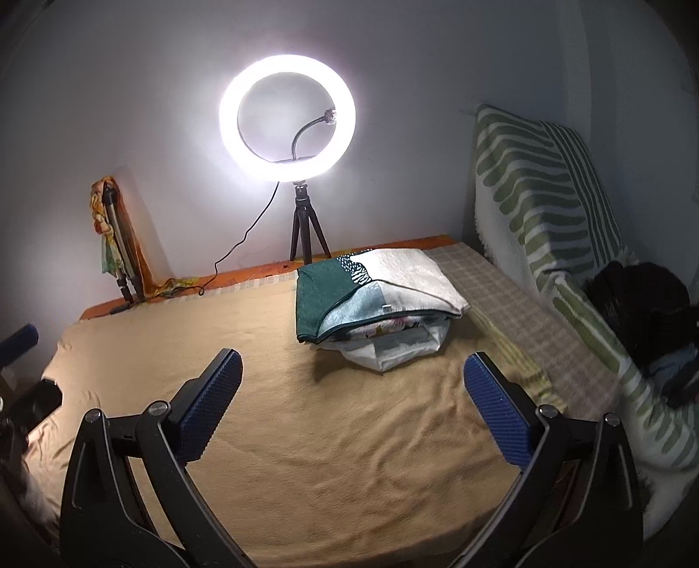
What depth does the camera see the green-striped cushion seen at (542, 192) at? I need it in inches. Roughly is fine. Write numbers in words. twenty-two inches
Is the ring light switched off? No, the ring light is glowing brightly.
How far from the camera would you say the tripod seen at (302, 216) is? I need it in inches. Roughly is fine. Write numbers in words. twenty-three inches
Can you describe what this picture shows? An open gripper with blue pads faces a surface covered in tan cloth, with a folded pile of fabric on it, a lit ring light on a tripod behind, and green-and-white striped fabric to the right.
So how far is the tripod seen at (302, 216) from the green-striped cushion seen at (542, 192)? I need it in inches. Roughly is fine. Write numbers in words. twenty-five inches
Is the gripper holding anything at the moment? No, its jaws are open and there is nothing held between them.
